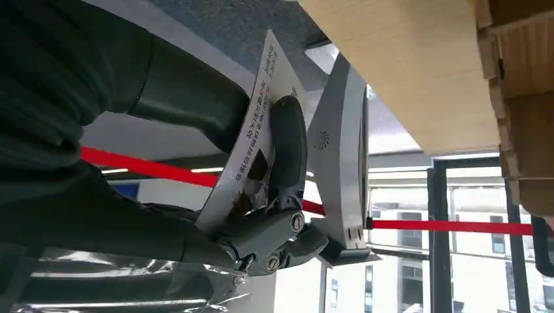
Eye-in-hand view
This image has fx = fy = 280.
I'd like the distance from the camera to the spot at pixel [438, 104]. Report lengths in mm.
349 mm, roughly.

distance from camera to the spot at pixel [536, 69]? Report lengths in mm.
The spot at pixel [536, 69] sits about 155 mm away.

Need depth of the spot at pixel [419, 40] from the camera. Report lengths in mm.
I'd estimate 236 mm.

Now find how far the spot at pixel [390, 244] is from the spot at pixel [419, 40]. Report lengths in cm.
Estimated: 338.1 cm.

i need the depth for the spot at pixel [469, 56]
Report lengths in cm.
I'd say 25.3 cm.

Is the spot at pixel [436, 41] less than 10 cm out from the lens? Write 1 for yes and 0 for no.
0

